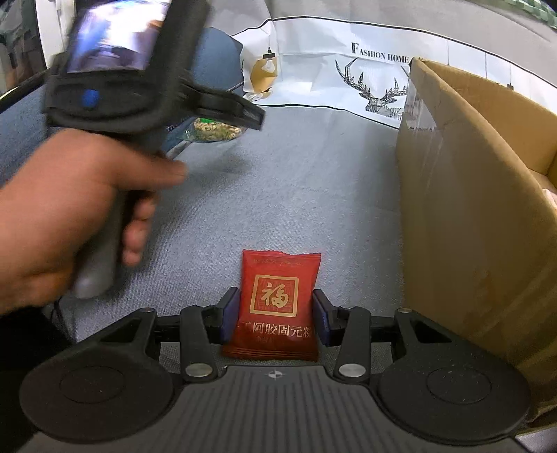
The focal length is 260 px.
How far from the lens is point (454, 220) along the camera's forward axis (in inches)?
4.03

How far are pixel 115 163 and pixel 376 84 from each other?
0.514 meters

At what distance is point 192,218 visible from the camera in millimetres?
236

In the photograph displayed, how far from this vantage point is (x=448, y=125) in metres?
0.116

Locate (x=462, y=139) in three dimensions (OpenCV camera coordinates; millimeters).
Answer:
(89, -44, 94)

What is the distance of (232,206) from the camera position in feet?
0.803

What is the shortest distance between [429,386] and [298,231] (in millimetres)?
178

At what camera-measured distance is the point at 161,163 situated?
0.142m

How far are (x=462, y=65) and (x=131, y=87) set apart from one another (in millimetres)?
594

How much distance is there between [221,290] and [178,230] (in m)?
0.081

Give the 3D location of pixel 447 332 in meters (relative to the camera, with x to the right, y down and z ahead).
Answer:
(0.059, 0.034, 0.070)

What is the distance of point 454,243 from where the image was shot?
0.325 ft

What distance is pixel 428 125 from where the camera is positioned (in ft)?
0.525

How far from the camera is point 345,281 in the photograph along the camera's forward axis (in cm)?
18.3

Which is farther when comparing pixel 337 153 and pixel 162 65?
pixel 337 153

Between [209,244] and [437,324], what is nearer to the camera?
[437,324]

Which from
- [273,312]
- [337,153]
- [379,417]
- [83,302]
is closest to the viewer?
[379,417]

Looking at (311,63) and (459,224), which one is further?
(311,63)

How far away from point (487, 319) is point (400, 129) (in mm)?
282

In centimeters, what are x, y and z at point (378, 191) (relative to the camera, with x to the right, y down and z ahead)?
(10.5, -4.4, 25.1)

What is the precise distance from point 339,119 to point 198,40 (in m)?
0.308

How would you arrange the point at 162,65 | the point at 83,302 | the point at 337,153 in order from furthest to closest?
the point at 337,153 → the point at 83,302 → the point at 162,65

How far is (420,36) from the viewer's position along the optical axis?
0.359m
